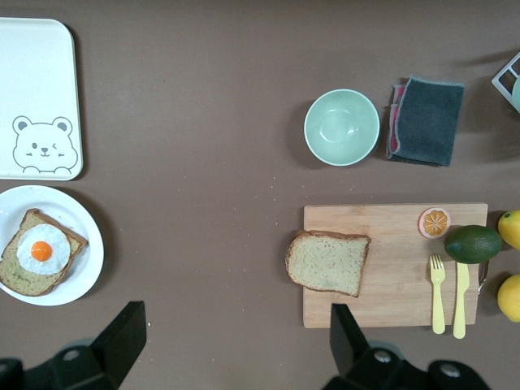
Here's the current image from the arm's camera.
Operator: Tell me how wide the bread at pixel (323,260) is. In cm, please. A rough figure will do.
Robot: About 14 centimetres.
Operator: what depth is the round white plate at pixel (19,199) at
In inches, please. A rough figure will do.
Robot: About 22 inches.
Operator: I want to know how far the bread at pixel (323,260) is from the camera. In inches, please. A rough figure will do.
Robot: About 22 inches.
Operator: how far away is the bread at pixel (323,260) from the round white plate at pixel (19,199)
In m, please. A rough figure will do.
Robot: About 0.55 metres.
